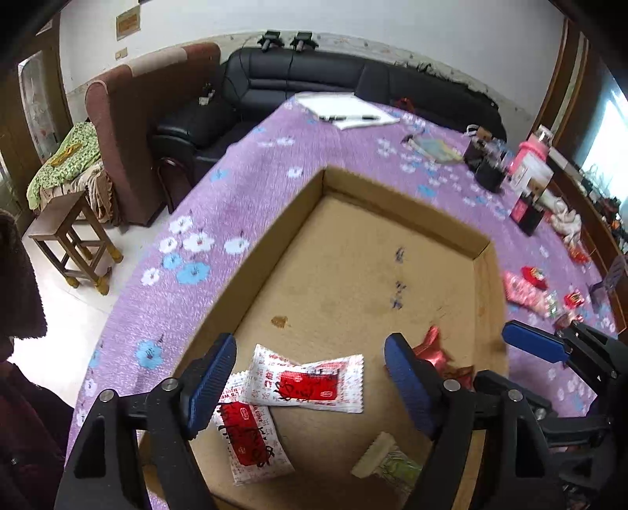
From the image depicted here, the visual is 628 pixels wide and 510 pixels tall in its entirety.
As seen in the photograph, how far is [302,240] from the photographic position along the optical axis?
21.9cm

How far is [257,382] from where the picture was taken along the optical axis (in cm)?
13.0

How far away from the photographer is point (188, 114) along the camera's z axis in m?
0.929

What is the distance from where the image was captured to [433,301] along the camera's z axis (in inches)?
7.68

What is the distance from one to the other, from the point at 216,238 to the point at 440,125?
1.499 meters

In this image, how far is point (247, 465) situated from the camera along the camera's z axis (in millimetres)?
102

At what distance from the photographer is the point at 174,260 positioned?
0.607ft

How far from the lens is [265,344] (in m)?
0.160

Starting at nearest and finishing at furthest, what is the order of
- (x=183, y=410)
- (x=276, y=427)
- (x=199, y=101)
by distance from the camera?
1. (x=183, y=410)
2. (x=276, y=427)
3. (x=199, y=101)

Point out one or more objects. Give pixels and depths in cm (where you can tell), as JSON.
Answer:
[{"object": "brown armchair", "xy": [134, 118], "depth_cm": 71.1}, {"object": "green-and-cream packet", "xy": [389, 461], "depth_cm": 10.8}, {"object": "pink-and-white box", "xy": [526, 173]}, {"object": "black sofa", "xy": [314, 75], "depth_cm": 101.2}, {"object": "wooden stool", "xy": [71, 235]}, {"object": "shiny red foil packet", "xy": [436, 351], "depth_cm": 14.5}]

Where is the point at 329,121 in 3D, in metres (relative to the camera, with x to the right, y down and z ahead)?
(0.036, -0.289, 0.404)

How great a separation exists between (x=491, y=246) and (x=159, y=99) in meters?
1.391

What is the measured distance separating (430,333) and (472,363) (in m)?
0.062

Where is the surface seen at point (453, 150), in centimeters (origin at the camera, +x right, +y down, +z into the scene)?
(31.5, -26.3, 41.4)

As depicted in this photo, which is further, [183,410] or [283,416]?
[283,416]

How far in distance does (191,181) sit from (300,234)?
1.103 metres

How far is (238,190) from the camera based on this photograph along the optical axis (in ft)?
0.796

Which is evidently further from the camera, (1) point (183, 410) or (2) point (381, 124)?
(2) point (381, 124)
